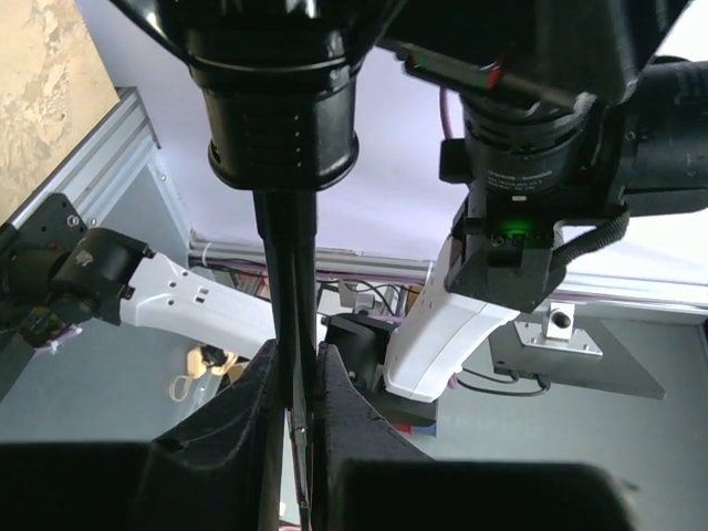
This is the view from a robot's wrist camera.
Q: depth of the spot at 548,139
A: Around 8.4 in.
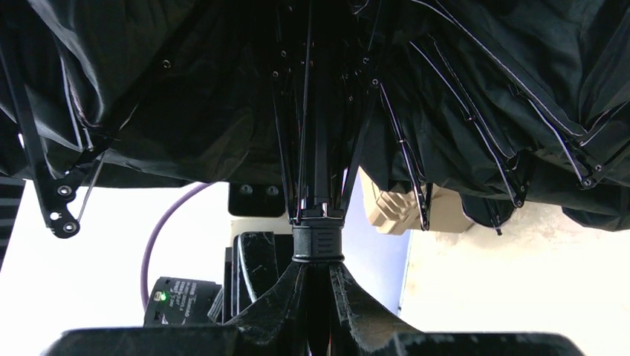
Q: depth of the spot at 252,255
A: Around 7.0 in.
